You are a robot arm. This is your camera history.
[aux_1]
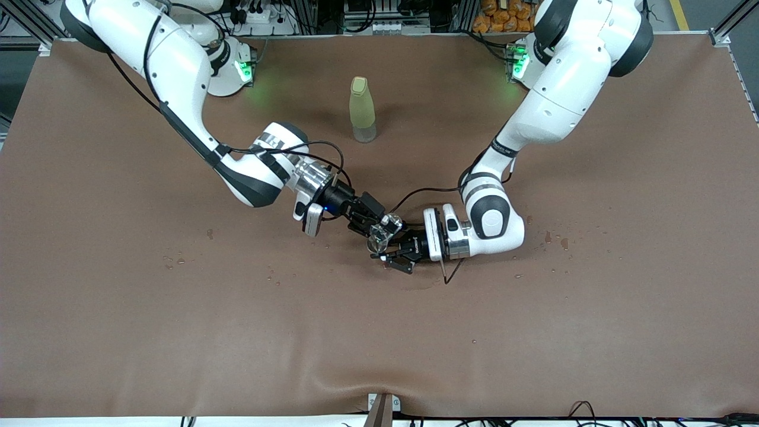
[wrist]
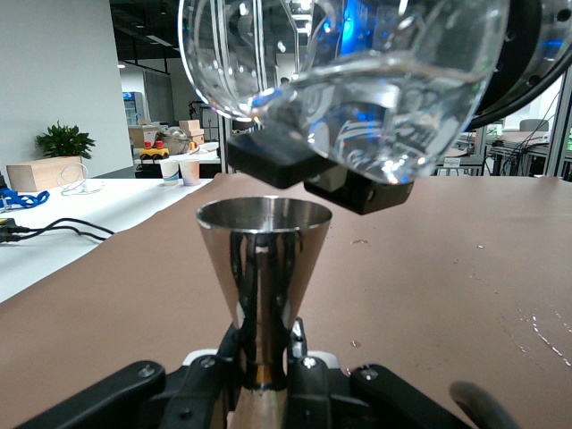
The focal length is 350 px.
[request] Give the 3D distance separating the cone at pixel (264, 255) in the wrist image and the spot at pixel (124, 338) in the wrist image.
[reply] It comes to 13.1 inches.
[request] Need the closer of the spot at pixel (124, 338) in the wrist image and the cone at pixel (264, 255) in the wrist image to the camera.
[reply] Closer: the cone at pixel (264, 255) in the wrist image
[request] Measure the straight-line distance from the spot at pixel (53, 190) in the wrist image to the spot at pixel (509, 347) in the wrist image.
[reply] About 52.3 inches.
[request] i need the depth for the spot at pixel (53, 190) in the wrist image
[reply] That's 45.8 inches.
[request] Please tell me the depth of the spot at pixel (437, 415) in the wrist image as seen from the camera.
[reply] The spot at pixel (437, 415) in the wrist image sits about 3.6 inches away.
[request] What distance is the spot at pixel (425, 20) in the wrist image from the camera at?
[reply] 4.4 inches.
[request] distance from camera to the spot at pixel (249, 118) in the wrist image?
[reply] Its depth is about 6.0 inches.
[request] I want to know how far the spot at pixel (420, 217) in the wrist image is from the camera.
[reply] 30.0 inches from the camera.
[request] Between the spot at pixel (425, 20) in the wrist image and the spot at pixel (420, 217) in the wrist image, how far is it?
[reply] I'd say 27.5 inches.
